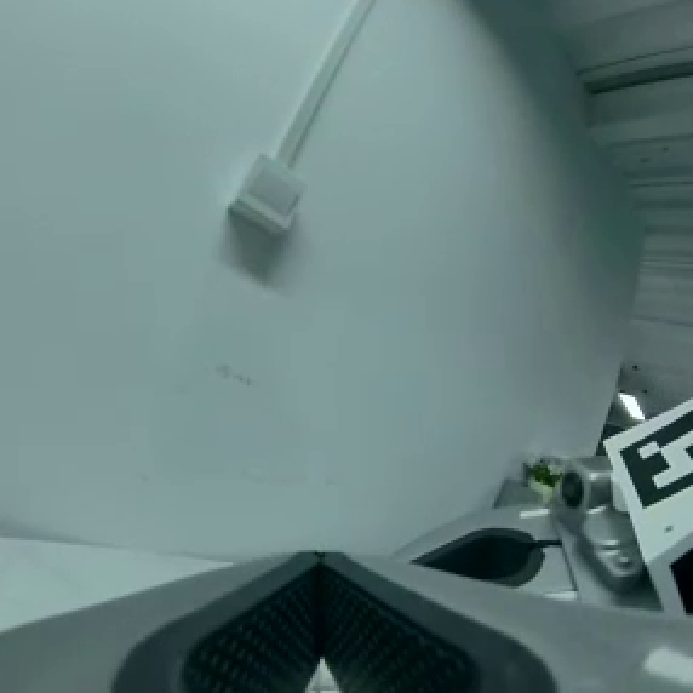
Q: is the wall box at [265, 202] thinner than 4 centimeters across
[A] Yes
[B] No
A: B
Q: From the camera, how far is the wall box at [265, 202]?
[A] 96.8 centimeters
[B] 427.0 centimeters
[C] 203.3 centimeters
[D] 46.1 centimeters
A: D
